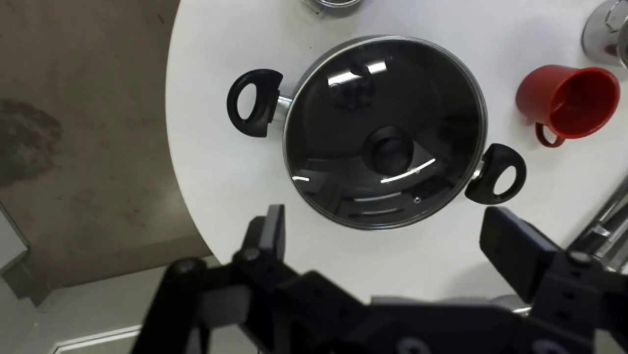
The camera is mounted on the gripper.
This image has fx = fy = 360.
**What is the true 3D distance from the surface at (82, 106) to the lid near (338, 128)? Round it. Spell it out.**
one hundred twelve centimetres

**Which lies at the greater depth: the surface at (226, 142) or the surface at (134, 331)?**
the surface at (134, 331)

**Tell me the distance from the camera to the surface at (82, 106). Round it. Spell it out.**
one hundred twenty-four centimetres

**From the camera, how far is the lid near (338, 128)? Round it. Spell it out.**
fifty-one centimetres

